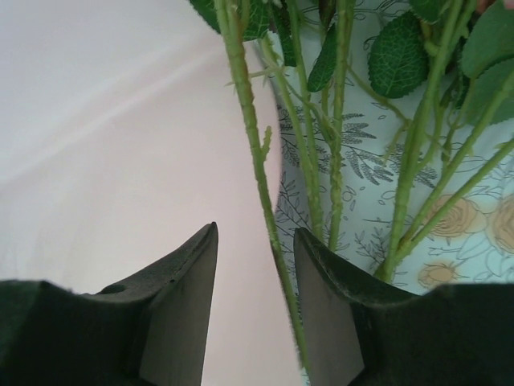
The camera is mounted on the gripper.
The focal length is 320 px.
[request] Work out how far the gripper fingertips are from the flower stem seen at [229, 20]. In cm, please.
[reply] around 9.3 cm
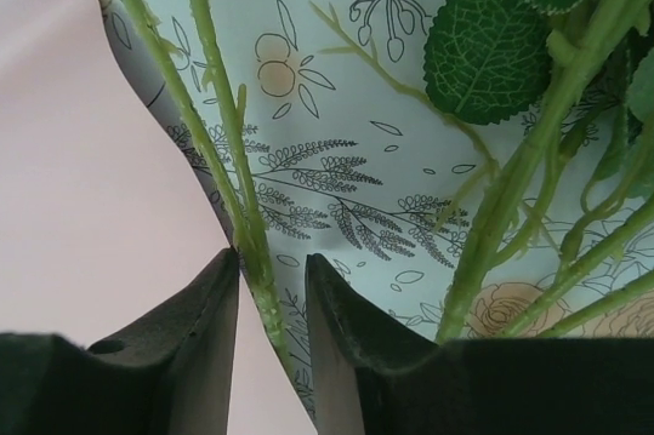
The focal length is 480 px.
[request] Work out how far the gripper fingertips are from the paper seen at [46, 210]. In cm, please.
[reply] around 8.7 cm
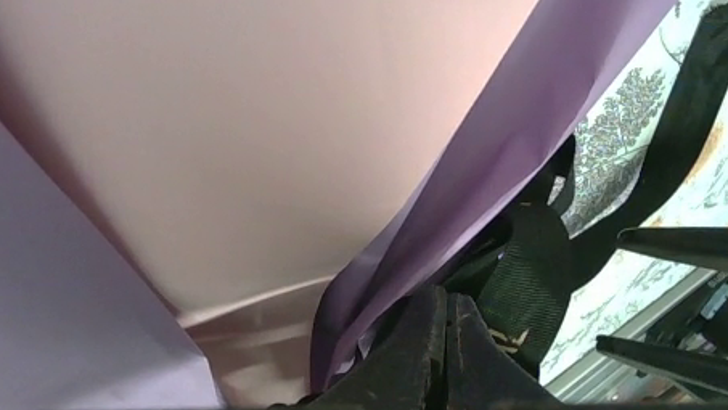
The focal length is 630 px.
[request] Work out how far the gripper fingertips are from the lilac paper seen at [487, 161]. In cm, please.
[reply] around 4.7 cm
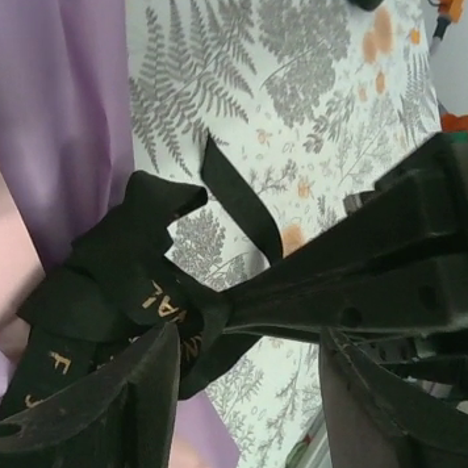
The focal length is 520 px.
[request] Work out how far the gripper fingertips are from the narrow black fabric ribbon seen at [115, 288]. In cm, please.
[reply] around 7.1 cm
